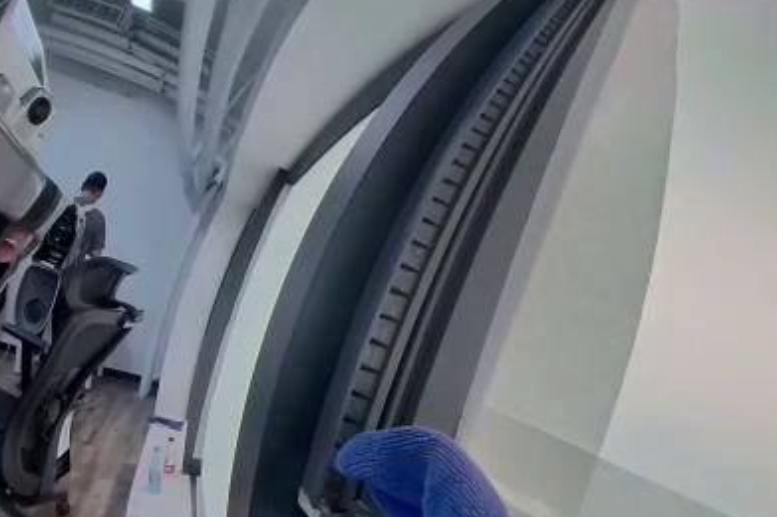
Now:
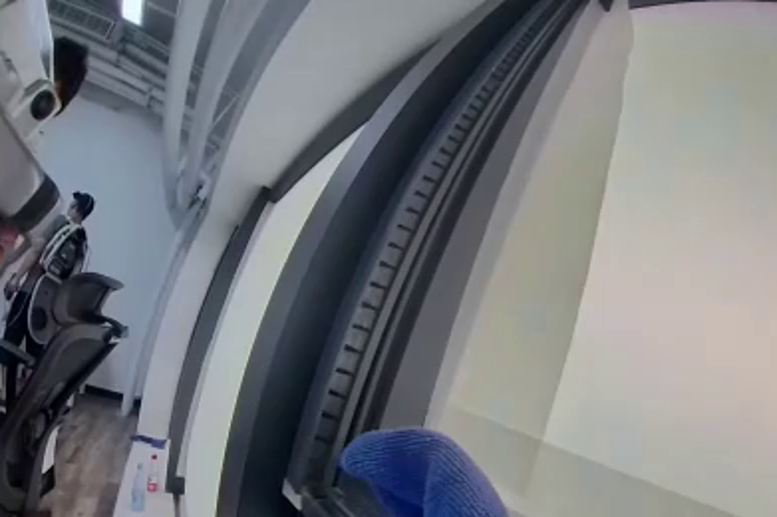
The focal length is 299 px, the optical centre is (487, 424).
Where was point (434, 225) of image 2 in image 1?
[469, 210]
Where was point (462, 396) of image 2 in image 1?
[501, 400]
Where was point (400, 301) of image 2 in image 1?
[433, 290]
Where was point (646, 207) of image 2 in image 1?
[714, 198]
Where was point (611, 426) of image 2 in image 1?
[676, 447]
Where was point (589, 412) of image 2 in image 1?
[652, 429]
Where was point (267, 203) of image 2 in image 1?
[284, 186]
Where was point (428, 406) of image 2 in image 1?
[462, 409]
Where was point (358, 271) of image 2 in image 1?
[383, 257]
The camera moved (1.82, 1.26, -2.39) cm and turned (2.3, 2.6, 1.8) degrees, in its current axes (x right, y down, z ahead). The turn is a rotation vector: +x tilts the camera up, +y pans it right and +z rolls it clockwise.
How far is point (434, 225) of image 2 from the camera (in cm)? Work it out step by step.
In image 1: (469, 210)
Lens distortion: too large to triangulate
Depth: about 18.4 cm
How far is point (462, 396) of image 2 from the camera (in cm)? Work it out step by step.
In image 1: (501, 400)
Lens distortion: small
Without the rotation = (501, 400) rotated by (-2.3, -2.6, -1.8) degrees = (487, 412)
Shift in x = 487 - 462 = 25 px
Pixels from centre = 487 - 487 = 0 px
Depth = (focal length * move right - pixels from centre * move ahead) / shift = (299 * 1.82 - 0 * (-2.39)) / 25 = (544.18 - 0) / 25 = 544.18 / 25 = 21.8 cm
